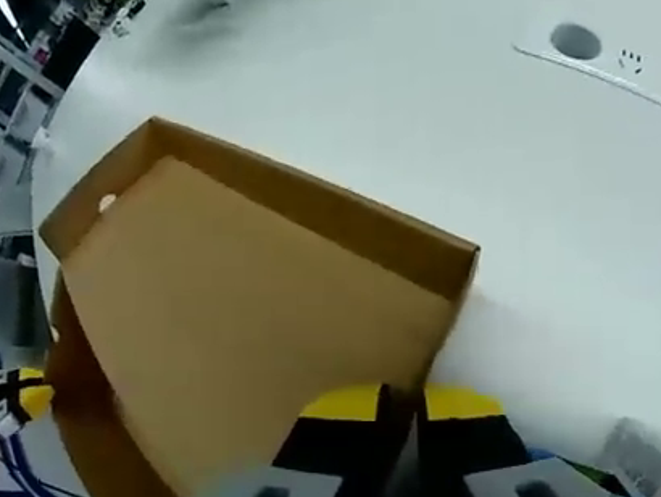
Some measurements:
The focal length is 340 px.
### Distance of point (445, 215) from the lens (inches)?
7

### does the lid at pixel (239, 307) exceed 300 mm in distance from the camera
No

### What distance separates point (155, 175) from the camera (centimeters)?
27

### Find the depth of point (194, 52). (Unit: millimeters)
394

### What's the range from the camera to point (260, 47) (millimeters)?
315

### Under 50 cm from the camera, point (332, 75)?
Yes

